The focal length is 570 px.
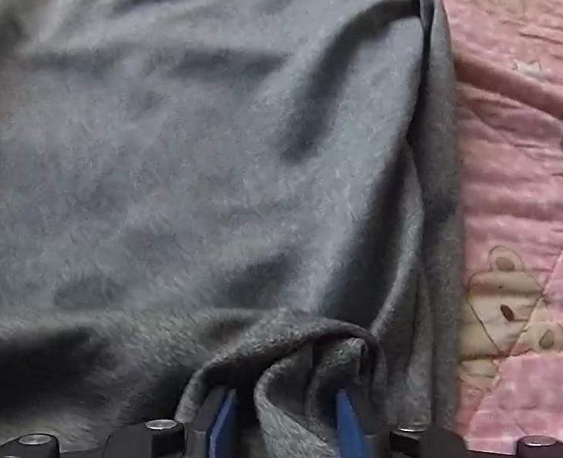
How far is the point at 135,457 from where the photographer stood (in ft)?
0.29

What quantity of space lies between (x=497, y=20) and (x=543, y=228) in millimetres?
171

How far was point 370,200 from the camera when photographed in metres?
0.22

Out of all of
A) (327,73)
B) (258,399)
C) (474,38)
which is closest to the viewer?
(258,399)

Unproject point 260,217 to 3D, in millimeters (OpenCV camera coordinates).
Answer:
(-9, -5, 236)

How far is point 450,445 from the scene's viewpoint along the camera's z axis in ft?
0.31

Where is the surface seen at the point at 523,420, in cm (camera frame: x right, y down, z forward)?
(9.3, 7.2, 20.2)

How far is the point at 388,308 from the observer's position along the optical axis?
20.7 centimetres

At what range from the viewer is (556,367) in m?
0.21

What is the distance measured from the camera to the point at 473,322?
225mm

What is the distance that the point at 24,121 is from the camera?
261 mm

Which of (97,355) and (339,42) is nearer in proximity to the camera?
(97,355)

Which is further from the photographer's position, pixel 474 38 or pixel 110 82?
pixel 474 38

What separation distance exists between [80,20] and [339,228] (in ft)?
0.66

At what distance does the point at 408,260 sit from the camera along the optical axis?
0.21 metres

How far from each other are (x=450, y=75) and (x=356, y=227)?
0.356 feet

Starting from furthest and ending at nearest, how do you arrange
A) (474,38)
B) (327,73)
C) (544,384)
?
(474,38), (327,73), (544,384)

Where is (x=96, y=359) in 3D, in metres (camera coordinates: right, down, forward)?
(-0.054, 0.037, 0.160)

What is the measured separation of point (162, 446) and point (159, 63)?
0.23 meters

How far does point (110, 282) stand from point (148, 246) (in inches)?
0.84

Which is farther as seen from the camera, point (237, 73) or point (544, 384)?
point (237, 73)

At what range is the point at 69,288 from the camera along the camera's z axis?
0.704ft
